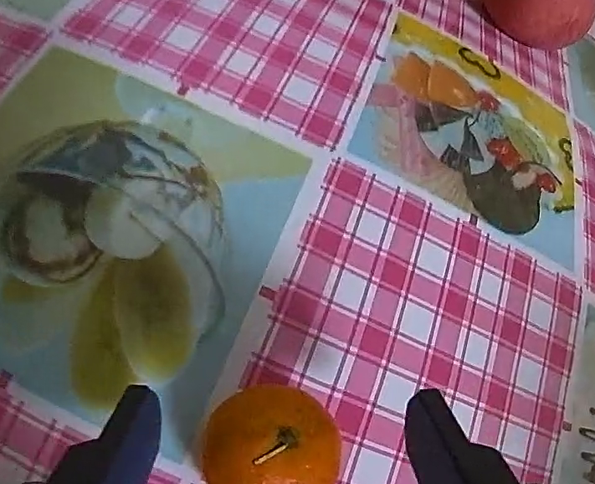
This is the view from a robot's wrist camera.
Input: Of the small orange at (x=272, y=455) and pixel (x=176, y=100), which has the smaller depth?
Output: the small orange at (x=272, y=455)
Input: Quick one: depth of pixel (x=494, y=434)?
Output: 16.2 cm
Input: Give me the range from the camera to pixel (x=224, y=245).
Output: 16.2 cm
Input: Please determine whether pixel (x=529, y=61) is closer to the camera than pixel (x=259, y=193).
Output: no
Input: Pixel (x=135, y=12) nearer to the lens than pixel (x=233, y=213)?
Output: no
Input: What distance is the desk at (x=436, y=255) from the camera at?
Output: 18.5 cm
